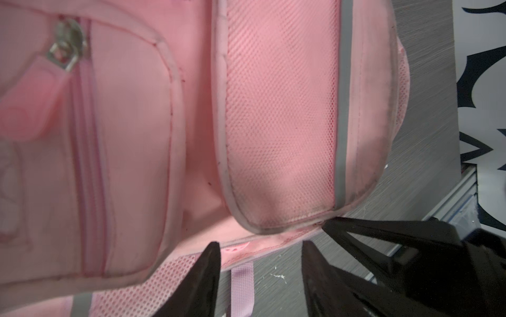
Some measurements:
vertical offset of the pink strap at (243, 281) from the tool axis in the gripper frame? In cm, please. Down 13.6cm
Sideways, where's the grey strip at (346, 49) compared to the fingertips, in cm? Right 5.7cm
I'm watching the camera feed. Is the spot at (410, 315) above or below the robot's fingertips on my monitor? Below
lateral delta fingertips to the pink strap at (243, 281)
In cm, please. Left 1.6cm
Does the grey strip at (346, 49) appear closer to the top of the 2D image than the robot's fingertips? Yes
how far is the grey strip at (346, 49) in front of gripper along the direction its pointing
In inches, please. 2.5in
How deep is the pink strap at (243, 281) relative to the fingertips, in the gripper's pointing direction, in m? 0.064m
